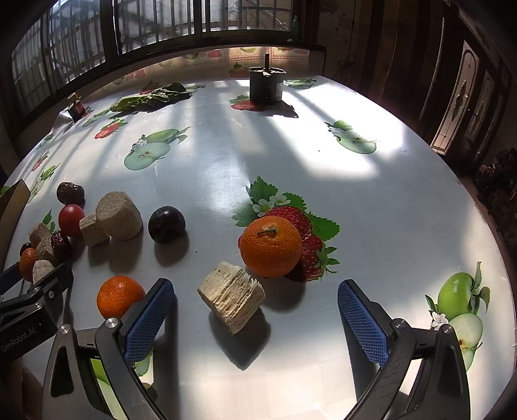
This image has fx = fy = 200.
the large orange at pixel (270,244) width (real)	33 mm.
